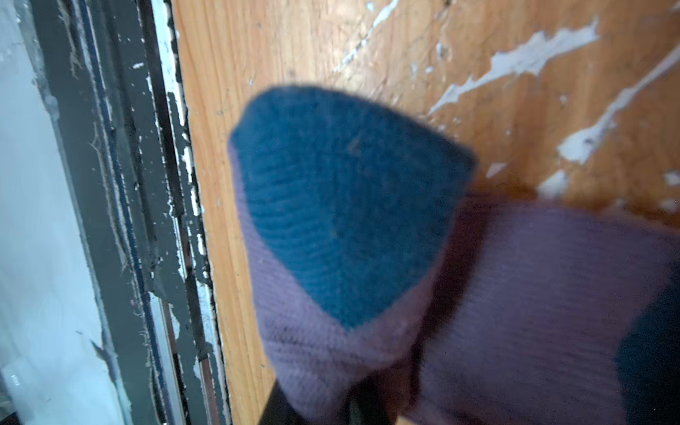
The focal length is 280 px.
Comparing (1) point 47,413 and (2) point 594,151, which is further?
(1) point 47,413

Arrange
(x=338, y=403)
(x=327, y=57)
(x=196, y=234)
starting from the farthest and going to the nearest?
(x=196, y=234)
(x=327, y=57)
(x=338, y=403)

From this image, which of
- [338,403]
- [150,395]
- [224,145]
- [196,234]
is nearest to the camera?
[338,403]

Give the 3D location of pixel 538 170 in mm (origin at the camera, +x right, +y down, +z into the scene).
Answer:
(51, -10, 76)

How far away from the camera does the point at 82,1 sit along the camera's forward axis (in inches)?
5.17

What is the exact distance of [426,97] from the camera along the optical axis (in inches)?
3.22

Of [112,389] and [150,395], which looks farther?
[112,389]

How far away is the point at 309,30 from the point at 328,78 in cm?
1.6

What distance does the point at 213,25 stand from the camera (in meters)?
0.10

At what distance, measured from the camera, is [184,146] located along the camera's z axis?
13.1 cm

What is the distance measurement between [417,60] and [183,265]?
151 millimetres

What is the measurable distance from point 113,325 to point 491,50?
0.890ft

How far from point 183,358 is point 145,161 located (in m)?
0.12

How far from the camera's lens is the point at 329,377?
0.07m

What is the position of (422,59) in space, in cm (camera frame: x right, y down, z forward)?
(2.3, -4.1, 7.9)

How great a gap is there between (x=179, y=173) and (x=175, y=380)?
0.460 ft

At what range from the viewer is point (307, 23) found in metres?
0.09

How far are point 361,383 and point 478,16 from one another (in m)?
0.09

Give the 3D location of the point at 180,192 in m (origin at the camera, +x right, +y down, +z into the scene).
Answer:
(-0.083, -0.010, 0.141)

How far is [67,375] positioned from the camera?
275 millimetres

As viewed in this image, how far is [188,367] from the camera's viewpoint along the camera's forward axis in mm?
180

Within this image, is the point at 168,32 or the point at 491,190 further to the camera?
the point at 168,32

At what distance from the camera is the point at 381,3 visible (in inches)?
3.13
